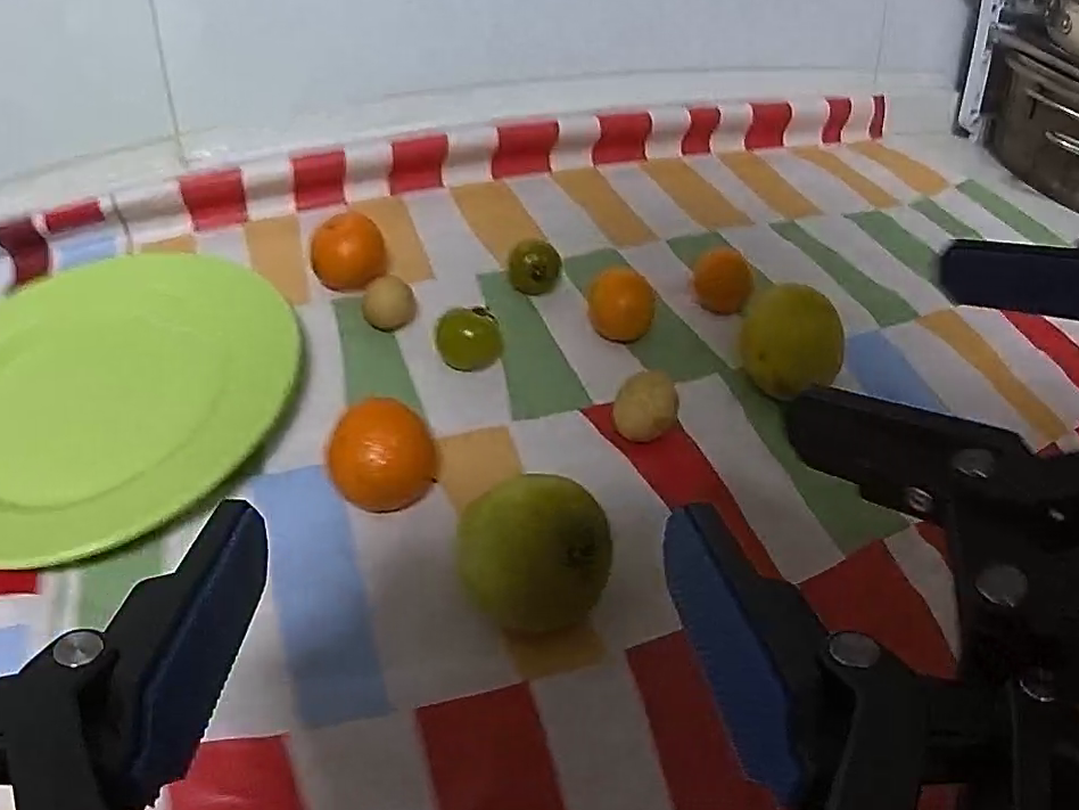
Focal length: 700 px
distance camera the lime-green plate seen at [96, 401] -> 29.5 cm
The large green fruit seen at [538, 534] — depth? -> 19.1 cm
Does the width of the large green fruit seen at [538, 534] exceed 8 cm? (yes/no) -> no
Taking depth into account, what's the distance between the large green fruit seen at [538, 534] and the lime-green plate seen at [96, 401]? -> 22.1 cm
